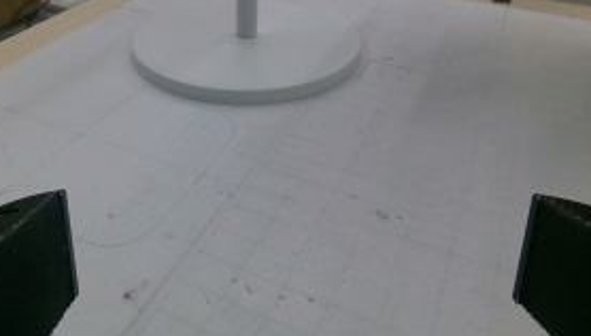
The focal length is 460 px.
(1) What's the depth of point (x=396, y=90) in this frame?
1. 38.8 cm
2. 75.4 cm
3. 146.8 cm
4. 19.9 cm
Solution: 1.
(2) Given 10 cm, is point (x=317, y=324) nearer the camera than that?
1. No
2. Yes
Solution: 1.
(3) If I'm looking through this camera, how far away is point (x=430, y=215)?
1. 108.3 cm
2. 14.0 cm
3. 54.8 cm
4. 27.7 cm
Solution: 4.
